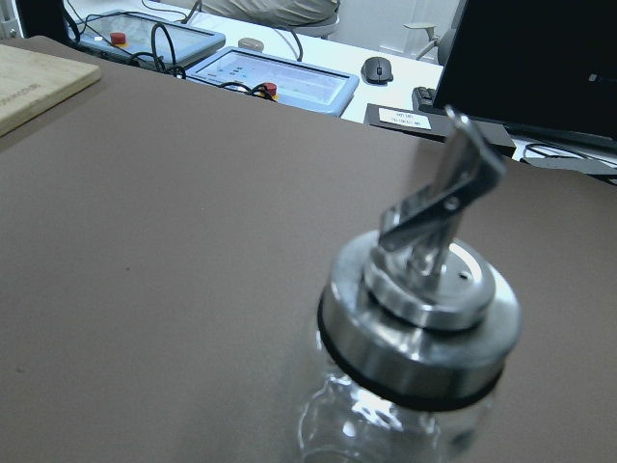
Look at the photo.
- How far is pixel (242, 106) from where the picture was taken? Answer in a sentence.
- Its depth is about 56.5 cm.
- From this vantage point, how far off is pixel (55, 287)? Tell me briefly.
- Estimated at 30.3 cm.
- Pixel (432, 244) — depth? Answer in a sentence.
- It's 10.7 cm away.
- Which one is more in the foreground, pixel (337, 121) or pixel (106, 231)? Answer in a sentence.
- That would be pixel (106, 231).
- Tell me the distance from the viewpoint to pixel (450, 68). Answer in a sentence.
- That's 53.7 cm.
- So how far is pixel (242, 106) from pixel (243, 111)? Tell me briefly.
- Straight line: 1.3 cm.
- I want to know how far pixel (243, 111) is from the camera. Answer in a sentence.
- It's 55.6 cm away.
